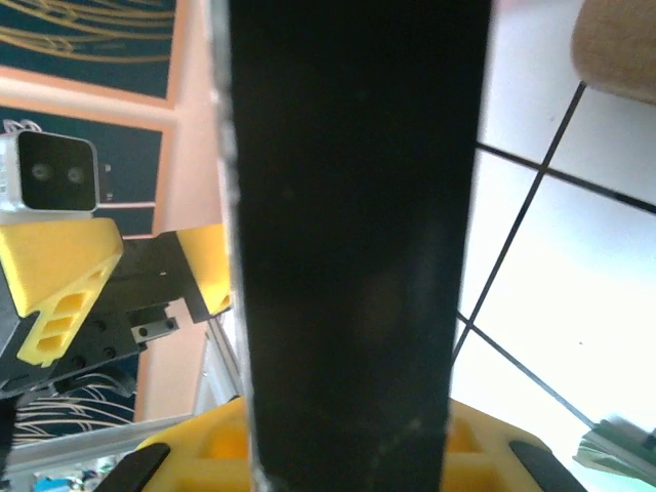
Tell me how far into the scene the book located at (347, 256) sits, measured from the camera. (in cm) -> It's roughly 4.2 cm from the lens.
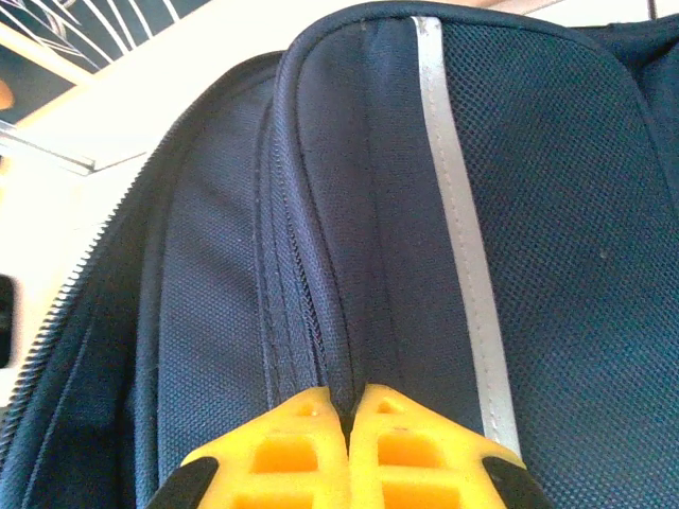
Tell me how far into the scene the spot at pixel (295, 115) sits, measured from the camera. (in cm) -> It's roughly 10.3 cm from the lens.
